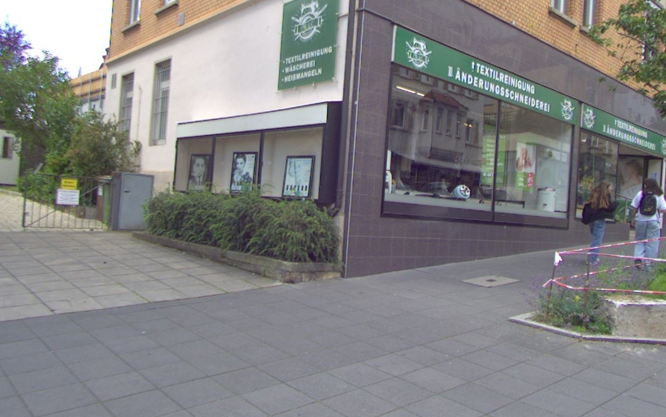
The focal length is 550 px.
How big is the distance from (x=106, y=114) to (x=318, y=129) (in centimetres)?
1011

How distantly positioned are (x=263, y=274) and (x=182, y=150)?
5.09m

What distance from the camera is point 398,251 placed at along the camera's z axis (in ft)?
28.9

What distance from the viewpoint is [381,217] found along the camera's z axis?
848 cm

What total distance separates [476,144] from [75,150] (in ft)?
31.1

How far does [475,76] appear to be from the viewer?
390 inches

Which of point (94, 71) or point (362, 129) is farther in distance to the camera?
point (94, 71)

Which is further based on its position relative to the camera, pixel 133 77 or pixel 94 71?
pixel 94 71

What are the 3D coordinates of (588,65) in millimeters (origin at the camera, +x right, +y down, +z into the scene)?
(5940, -3191, 12851)

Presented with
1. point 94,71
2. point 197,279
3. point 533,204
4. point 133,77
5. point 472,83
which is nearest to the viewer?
point 197,279

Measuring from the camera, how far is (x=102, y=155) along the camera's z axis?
1356cm

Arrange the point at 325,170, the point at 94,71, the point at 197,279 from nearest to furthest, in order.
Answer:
the point at 197,279, the point at 325,170, the point at 94,71

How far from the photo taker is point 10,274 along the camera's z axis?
6.96 meters

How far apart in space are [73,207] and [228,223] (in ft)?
22.6

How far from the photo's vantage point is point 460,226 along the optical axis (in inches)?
389

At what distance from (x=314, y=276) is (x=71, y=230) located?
610 cm

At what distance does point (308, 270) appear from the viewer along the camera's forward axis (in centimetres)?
767

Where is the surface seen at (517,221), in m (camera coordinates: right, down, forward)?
(3.72, 0.25, 11.21)

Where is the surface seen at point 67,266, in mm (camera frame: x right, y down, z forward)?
(-3812, 797, 7731)

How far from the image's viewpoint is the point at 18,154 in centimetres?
2121

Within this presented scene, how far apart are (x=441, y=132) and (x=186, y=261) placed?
16.3ft

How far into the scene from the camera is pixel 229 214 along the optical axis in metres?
8.39
